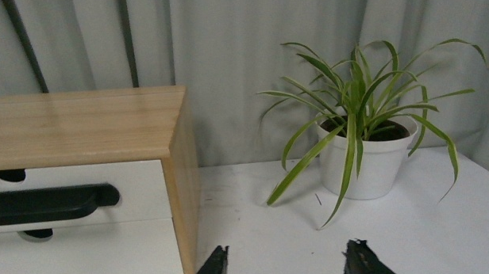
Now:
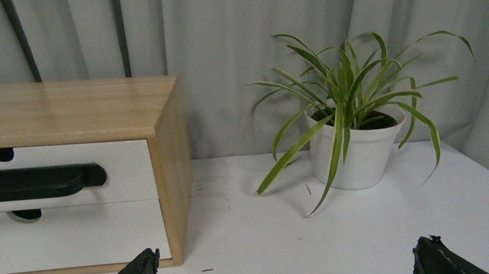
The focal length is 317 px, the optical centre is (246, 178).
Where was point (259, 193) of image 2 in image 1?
[269, 204]
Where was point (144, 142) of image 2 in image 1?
[158, 162]
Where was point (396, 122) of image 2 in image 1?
[408, 132]
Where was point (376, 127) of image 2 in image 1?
[389, 137]
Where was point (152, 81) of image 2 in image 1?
[161, 92]
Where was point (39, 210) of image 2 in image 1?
[50, 229]
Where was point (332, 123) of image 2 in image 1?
[343, 134]
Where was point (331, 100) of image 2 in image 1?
[340, 108]
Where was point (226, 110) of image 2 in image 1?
[234, 118]
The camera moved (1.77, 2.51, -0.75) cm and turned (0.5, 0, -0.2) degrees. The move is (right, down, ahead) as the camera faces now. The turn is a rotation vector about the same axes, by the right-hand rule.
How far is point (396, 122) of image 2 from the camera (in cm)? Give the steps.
Same point in image 1: (408, 132)
Lens distortion: small
With the camera's turn undone = (408, 132) rotated by (-0.5, 0, 0.2) degrees = (408, 135)
Parallax in y = 135 - 122 = 13 px
Pixels from centre = 135 - 178 = -43 px
Depth = (focal length * move down - pixels from centre * move ahead) / parallax = (317 * 2.51 - (-43) * (-0.75)) / 13 = (795.67 - 32.25) / 13 = 763.42 / 13 = 58.7 cm
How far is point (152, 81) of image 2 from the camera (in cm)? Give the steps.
Same point in image 1: (161, 92)
Lens distortion: small
With the camera's turn undone = (161, 92) rotated by (-0.5, 0, 0.2) degrees = (161, 95)
Parallax in y = 95 - 81 = 14 px
Pixels from centre = 95 - 178 = -83 px
Depth = (focal length * move down - pixels from centre * move ahead) / parallax = (317 * 2.51 - (-83) * (-0.75)) / 14 = (795.67 - 62.25) / 14 = 733.42 / 14 = 52.4 cm
